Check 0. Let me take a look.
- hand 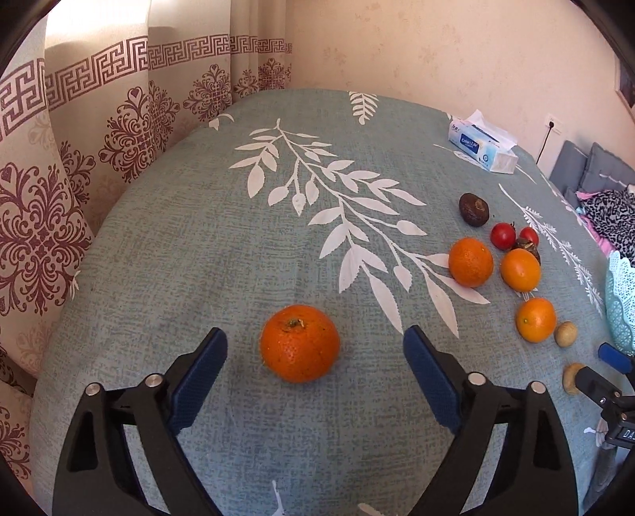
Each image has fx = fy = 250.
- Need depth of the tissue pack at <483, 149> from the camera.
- The depth is 0.311 m.
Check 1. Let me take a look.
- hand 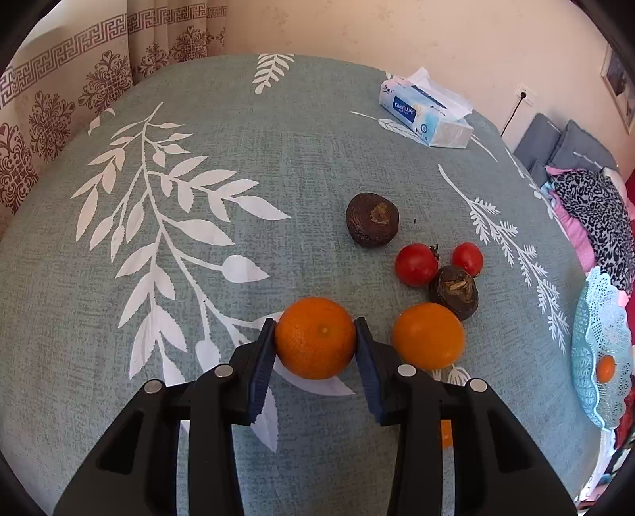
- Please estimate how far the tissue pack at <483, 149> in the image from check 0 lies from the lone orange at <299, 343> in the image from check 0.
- ~0.425 m
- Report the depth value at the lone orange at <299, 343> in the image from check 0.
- Close to 0.101 m.
